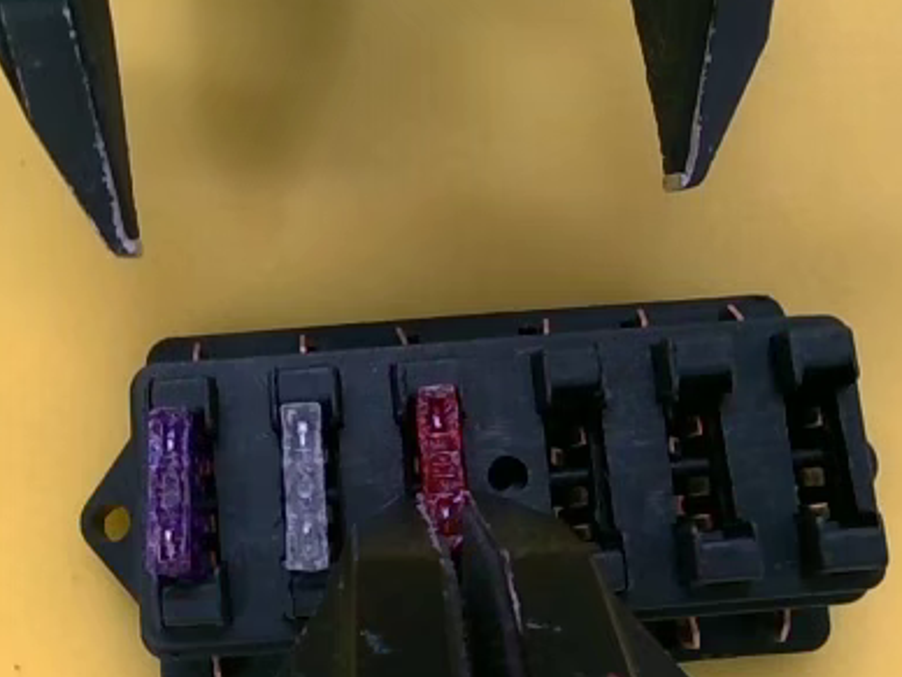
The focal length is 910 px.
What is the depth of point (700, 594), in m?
0.11
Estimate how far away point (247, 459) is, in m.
0.11
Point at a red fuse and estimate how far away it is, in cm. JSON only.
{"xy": [438, 431], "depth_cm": 10.9}
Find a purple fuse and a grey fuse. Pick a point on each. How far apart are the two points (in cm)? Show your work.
Purple fuse: pixel (173, 489), depth ≈ 10.6 cm
Grey fuse: pixel (308, 489), depth ≈ 10.7 cm
Offset across the image ≈ 1.6 cm
Depth offset = 10.7 − 10.6 = 0.1 cm
Distance = √(offset across the image² + depth offset²) = √(1.6² + 0.1²) = 1.6 cm
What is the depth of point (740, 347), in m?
0.11
